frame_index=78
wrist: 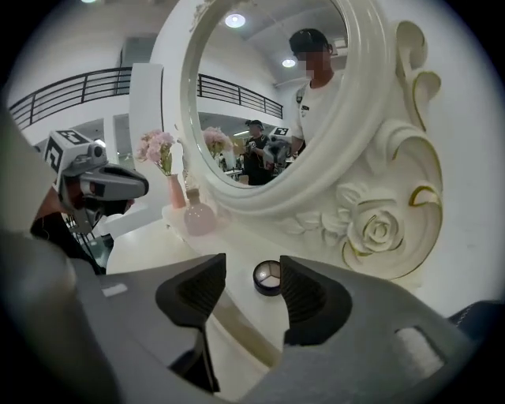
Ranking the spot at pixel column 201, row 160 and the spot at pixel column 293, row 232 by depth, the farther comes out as the spot at pixel column 201, row 160.
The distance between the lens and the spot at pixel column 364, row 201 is 97 millimeters.
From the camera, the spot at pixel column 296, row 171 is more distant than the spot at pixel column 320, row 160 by 22 millimeters.
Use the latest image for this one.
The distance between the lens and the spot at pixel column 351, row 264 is 118 millimeters.
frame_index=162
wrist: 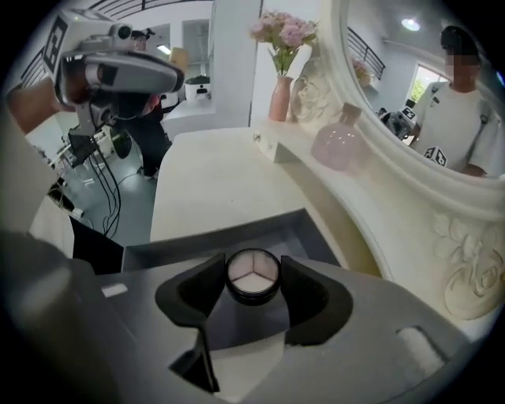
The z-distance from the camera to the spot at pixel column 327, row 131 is 160 millimeters.
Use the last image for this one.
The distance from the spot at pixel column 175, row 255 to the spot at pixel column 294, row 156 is 353 millimeters.
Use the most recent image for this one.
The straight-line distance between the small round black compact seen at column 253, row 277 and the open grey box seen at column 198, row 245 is 108 millimeters.
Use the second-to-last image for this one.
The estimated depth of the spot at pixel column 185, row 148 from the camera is 345 millimeters.
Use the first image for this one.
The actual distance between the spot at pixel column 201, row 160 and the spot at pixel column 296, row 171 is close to 303 millimeters.
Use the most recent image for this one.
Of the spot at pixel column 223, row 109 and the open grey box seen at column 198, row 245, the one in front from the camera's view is the open grey box seen at column 198, row 245.
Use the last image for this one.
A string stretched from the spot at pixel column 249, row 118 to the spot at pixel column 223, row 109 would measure 198 millimeters.
